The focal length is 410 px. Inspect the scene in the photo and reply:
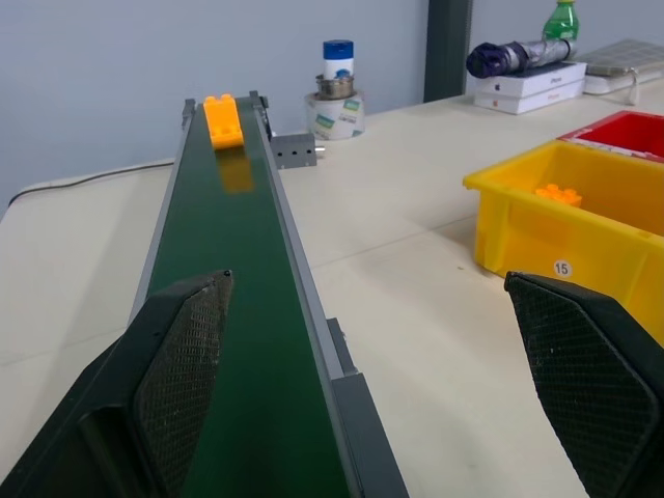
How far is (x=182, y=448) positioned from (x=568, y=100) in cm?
83.4

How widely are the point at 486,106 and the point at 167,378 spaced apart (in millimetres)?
756

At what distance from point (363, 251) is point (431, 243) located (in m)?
0.062

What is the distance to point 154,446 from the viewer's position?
6.1 cm

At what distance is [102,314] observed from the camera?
32.3cm

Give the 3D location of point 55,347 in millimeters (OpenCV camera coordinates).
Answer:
(-201, 70, 294)

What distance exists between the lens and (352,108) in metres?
0.612

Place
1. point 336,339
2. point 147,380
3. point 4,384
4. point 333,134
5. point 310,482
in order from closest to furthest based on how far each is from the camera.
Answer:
point 147,380
point 310,482
point 336,339
point 4,384
point 333,134

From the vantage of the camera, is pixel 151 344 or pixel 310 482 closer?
pixel 151 344

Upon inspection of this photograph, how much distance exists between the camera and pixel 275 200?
296 mm

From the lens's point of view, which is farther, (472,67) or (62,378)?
(472,67)

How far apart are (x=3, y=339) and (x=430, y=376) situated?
0.312 meters

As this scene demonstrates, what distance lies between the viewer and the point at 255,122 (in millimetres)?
491

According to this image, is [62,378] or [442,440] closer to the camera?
[442,440]

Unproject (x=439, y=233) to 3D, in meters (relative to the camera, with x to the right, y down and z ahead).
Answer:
(0.101, -0.016, 0.383)

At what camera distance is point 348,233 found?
0.395m

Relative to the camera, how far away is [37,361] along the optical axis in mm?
283

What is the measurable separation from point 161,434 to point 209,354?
0.024 meters

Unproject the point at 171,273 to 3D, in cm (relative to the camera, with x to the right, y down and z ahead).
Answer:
(-8.7, 1.2, 22.1)

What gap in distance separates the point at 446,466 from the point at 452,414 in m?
0.029

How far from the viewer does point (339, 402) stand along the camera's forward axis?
144 millimetres

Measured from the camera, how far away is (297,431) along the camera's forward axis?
0.135 m

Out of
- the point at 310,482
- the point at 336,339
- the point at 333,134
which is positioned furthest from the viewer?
the point at 333,134
